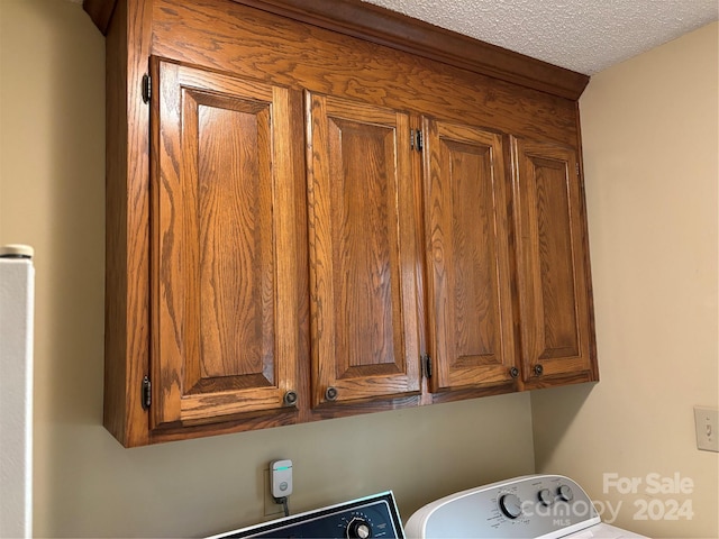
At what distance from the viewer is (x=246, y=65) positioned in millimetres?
1221

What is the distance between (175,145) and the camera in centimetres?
111

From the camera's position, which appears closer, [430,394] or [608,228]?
[430,394]

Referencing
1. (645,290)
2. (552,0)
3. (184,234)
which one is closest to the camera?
(184,234)

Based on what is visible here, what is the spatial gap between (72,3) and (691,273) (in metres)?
1.83

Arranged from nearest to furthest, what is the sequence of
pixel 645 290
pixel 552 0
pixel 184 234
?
pixel 184 234 < pixel 552 0 < pixel 645 290

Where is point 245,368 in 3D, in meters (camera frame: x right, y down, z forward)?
(-0.24, 0.21, 1.14)

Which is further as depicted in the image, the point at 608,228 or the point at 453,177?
the point at 608,228

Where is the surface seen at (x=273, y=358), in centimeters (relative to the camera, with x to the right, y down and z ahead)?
(-19, 20, 118)

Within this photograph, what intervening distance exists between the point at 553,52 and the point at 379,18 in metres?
0.62

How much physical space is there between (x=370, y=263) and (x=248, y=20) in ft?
2.09

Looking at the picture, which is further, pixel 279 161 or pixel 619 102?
pixel 619 102

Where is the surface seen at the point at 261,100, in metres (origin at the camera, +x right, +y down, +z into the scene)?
(-0.23, -0.39, 1.23)

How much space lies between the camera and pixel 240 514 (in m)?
1.43

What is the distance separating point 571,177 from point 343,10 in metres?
0.96

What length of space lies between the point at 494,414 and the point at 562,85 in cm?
118

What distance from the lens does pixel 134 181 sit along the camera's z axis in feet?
3.52

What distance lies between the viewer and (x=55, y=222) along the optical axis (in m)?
1.26

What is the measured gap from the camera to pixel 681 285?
1.59 metres

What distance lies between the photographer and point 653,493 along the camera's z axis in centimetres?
163

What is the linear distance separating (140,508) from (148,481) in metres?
0.06

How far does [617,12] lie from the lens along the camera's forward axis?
4.75 feet

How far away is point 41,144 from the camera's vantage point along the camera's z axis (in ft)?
4.13
